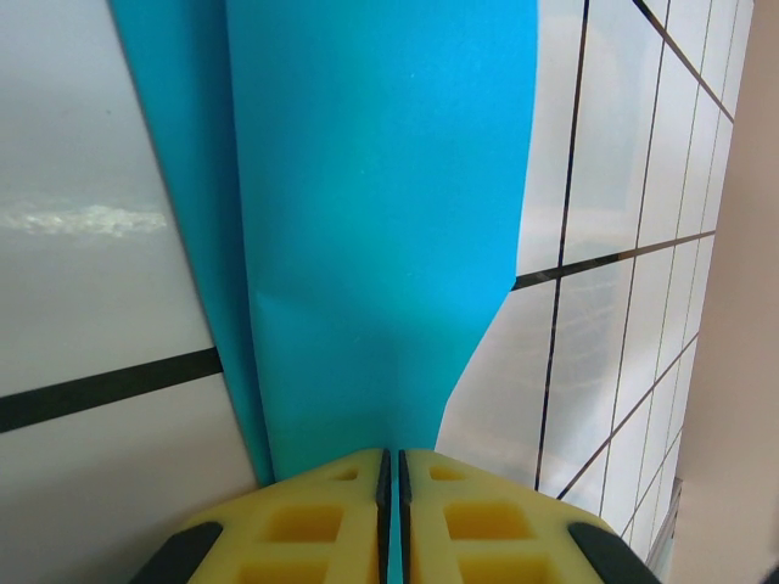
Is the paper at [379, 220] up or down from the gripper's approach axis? up
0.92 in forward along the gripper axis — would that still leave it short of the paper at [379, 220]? no
